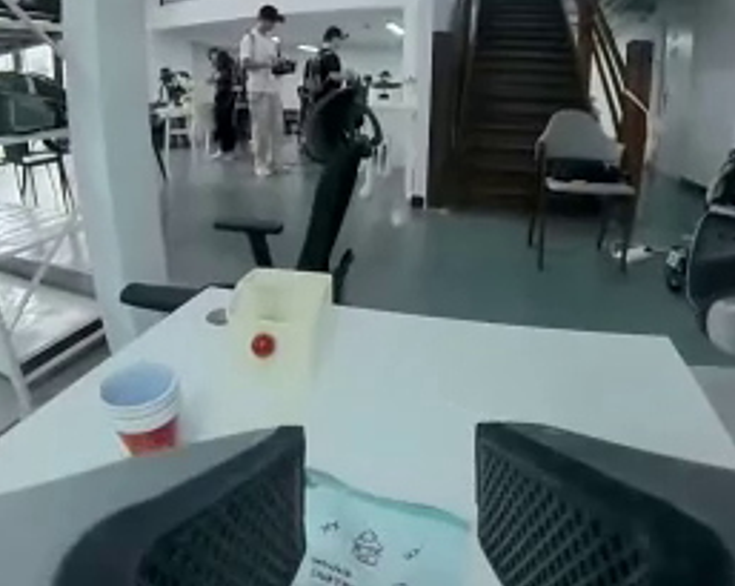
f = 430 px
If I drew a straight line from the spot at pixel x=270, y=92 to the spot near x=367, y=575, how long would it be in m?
3.98

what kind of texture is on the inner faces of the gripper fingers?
they have a dark, grid-like crisscross texture.

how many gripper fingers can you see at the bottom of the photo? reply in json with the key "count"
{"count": 2}

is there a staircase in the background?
yes, there's a dark staircase at the back of the room.

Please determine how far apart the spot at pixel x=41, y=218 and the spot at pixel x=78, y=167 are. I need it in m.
0.65

